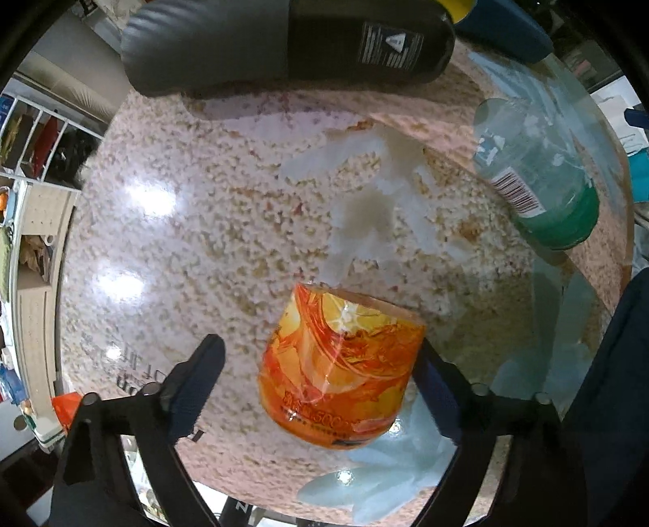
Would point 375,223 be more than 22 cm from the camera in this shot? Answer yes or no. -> no
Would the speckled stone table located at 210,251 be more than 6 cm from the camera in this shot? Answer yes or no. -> yes
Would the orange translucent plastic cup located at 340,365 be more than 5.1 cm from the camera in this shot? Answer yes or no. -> yes
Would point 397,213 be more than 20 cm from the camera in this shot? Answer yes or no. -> no
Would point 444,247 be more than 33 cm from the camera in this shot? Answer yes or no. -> no
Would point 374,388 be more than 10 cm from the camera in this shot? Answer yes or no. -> no
